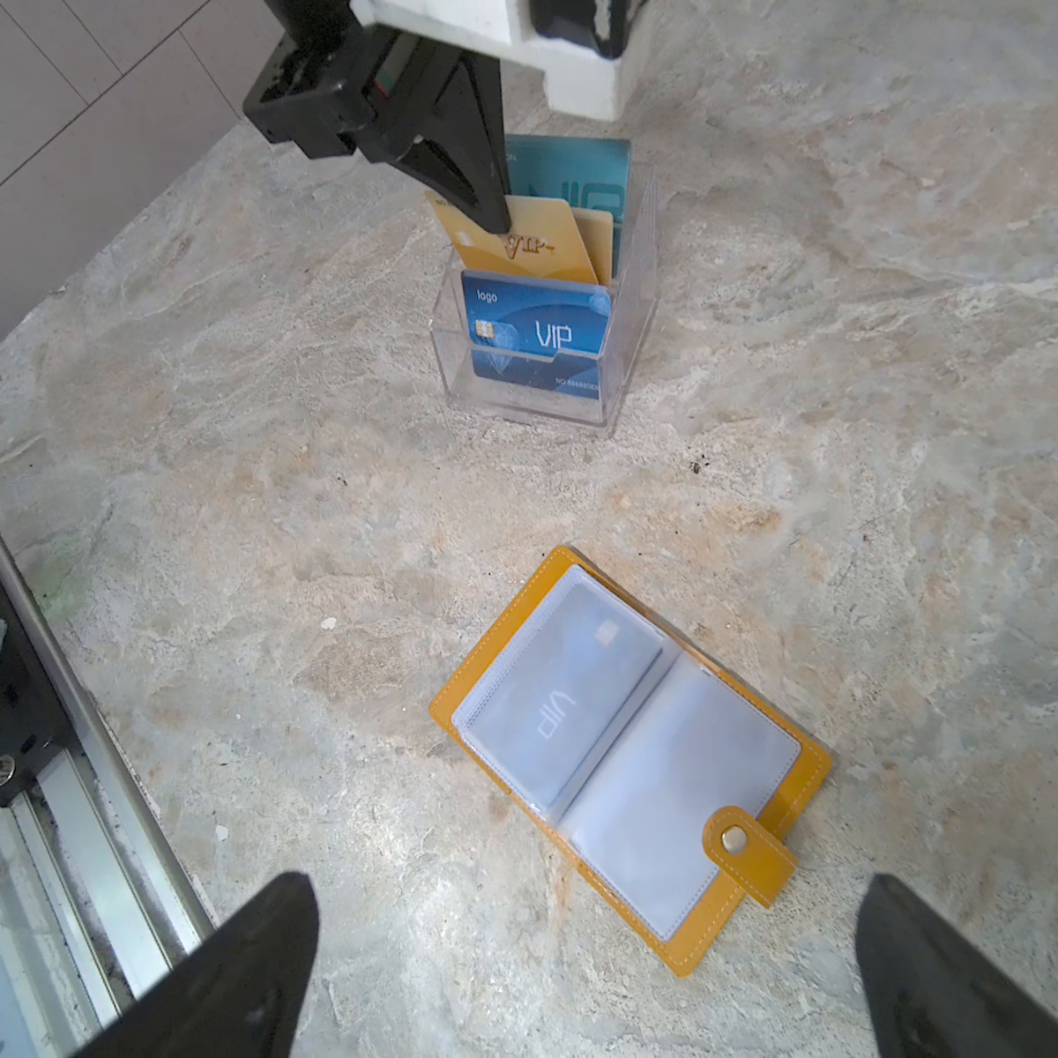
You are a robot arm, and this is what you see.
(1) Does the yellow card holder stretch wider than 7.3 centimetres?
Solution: Yep
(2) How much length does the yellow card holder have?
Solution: About 16.8 centimetres
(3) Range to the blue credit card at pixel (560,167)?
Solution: About 31.5 centimetres
